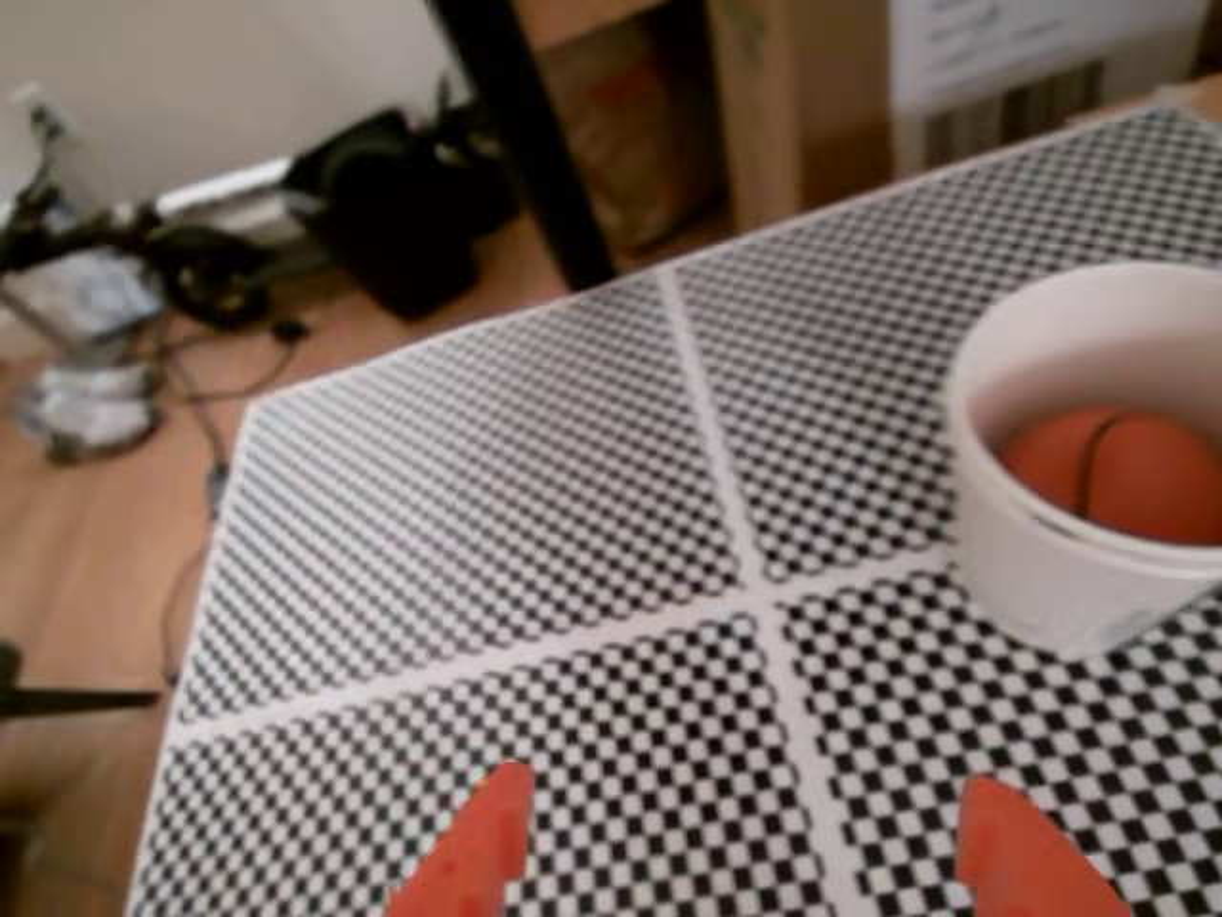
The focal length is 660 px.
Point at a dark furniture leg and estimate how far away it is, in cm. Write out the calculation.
Pixel: (485, 29)
Edges: (503, 148), (556, 123)
Apparent size = √((556 - 503)² + (148 - 123)²) = 59 px
Actual size ≈ 2.9 cm
Distance = focal length · actual size / apparent size = 660 · 2.9 / 59 = 32.4 cm
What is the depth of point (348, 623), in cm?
30.7
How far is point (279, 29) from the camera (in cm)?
123.1
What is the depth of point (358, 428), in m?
0.37
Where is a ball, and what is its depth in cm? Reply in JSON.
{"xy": [1135, 472], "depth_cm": 17.3}
